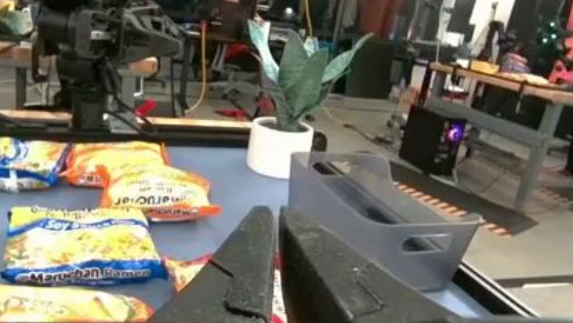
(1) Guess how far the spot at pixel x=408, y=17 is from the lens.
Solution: 511.6 cm.
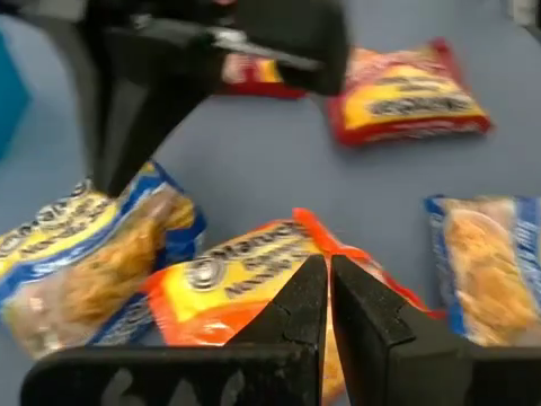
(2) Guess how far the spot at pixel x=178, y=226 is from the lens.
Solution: 24.2 cm.
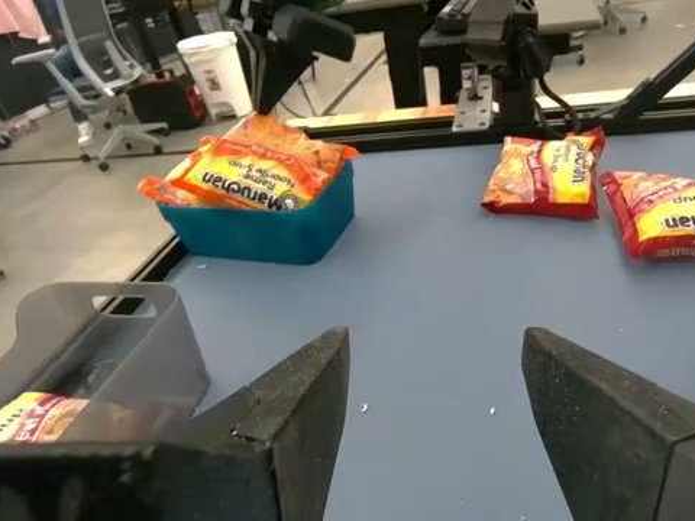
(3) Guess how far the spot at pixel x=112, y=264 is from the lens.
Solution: 233.4 cm.
